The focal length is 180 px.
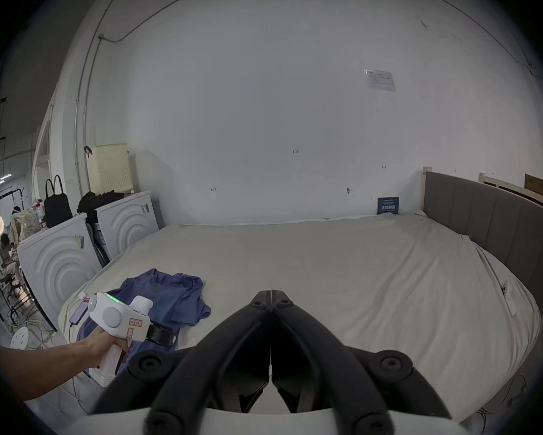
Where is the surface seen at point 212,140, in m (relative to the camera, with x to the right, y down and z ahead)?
(-0.438, -0.579, 1.192)

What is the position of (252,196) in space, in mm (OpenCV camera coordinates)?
(-140, -152, 1273)

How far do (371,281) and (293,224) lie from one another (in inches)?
26.28

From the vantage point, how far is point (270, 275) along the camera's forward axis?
0.62 metres

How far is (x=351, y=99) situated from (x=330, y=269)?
1070 mm

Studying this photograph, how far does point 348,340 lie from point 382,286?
9.12 inches

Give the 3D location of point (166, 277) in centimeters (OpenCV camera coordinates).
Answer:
(-43.6, 24.8, 61.7)

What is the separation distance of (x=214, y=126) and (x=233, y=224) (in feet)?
2.46

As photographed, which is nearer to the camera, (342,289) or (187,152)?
(342,289)

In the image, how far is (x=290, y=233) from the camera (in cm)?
97.3

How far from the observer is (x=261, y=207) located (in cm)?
128.6

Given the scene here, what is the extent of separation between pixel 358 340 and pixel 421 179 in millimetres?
1249

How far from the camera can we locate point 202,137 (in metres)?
1.20

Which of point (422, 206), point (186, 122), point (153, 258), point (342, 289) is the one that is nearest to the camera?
point (342, 289)

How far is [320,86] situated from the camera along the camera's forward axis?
929 mm

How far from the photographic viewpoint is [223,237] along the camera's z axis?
3.347 ft

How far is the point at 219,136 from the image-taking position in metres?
1.18

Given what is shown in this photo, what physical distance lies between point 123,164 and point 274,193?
142.2 cm

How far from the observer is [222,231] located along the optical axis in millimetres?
1118

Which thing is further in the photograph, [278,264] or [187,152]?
[187,152]

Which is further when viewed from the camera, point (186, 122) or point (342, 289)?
point (186, 122)

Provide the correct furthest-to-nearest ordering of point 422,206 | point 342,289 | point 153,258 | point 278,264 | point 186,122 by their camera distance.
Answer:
point 186,122
point 422,206
point 153,258
point 278,264
point 342,289

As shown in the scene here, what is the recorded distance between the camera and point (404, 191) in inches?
40.63
